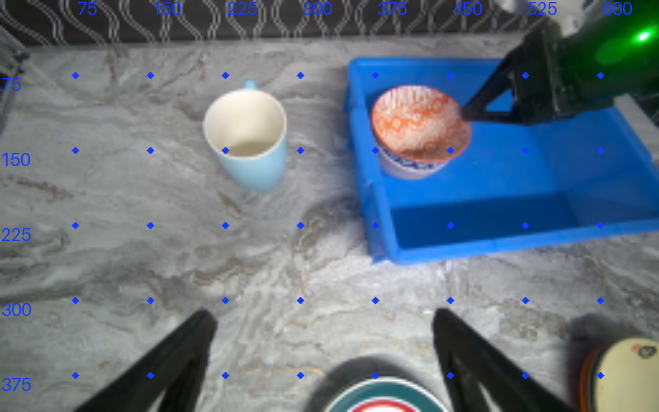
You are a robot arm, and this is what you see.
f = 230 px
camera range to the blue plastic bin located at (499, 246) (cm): 22
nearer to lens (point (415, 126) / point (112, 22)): point (415, 126)
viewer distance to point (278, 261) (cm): 29
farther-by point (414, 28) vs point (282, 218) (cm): 20
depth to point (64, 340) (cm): 24
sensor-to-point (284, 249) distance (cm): 30
